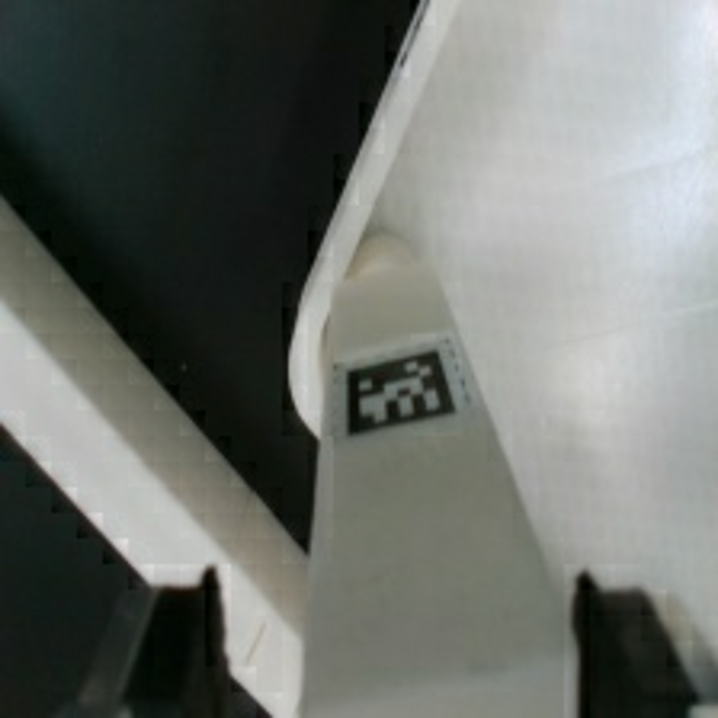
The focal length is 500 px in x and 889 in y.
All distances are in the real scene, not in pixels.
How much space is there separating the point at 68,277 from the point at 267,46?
87 millimetres

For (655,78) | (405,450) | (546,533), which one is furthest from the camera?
(546,533)

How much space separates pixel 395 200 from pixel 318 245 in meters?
0.03

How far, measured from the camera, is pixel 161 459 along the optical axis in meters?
0.18

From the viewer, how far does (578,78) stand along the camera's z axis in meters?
0.17

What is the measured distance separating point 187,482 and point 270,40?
0.09 metres

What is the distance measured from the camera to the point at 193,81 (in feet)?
0.56

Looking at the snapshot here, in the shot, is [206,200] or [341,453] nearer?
[341,453]

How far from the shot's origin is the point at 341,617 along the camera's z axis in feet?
0.21

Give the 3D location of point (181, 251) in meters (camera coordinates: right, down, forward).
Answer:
(-0.066, -0.021, 0.182)

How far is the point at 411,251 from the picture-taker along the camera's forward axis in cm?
17.7

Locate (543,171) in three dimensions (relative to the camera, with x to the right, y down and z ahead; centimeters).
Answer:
(6.2, -3.5, 17.4)

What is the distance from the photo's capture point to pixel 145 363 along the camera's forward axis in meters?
0.19

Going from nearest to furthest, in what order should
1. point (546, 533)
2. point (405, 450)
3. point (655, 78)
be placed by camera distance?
1. point (405, 450)
2. point (655, 78)
3. point (546, 533)

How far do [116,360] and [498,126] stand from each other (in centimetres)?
14.1

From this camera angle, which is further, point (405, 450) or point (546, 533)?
point (546, 533)

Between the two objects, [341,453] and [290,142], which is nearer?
[341,453]

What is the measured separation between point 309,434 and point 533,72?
0.354 ft

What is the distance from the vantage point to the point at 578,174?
17.5 cm

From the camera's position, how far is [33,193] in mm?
178

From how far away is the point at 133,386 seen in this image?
0.18 m

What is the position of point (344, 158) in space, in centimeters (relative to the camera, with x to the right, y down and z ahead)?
(-0.7, -3.8, 17.6)

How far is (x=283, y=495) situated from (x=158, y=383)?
2.08 inches
